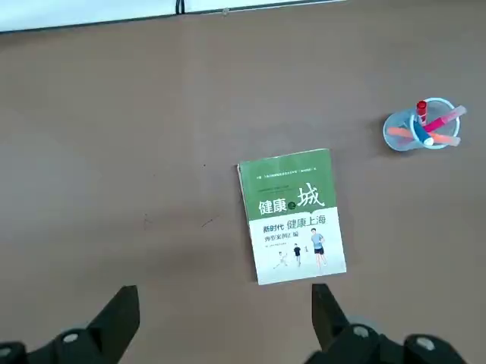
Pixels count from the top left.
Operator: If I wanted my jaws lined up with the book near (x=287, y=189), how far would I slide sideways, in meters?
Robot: 0.09 meters right
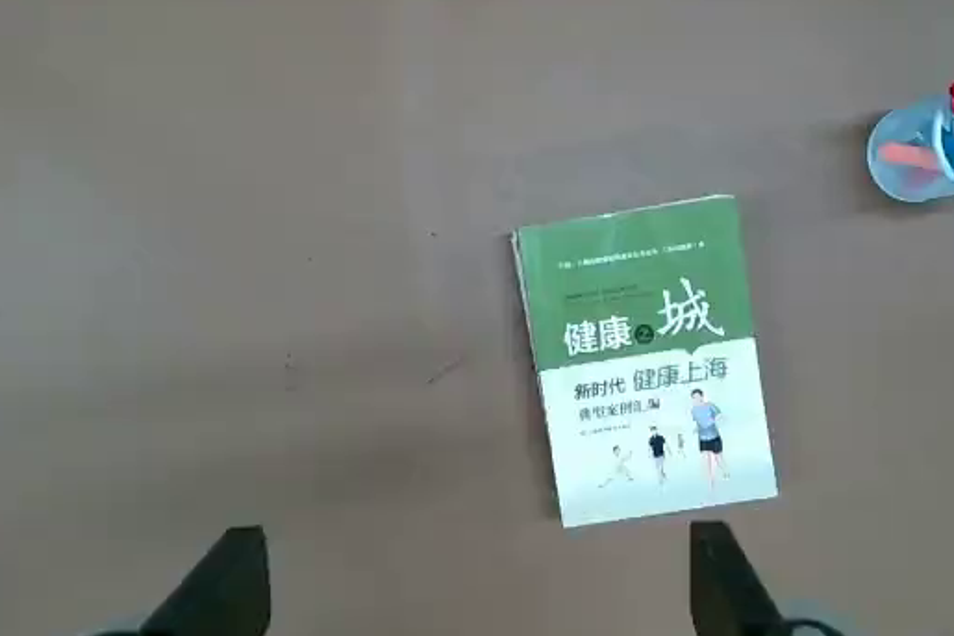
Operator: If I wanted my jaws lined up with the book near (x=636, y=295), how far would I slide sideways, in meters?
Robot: 0.09 meters right
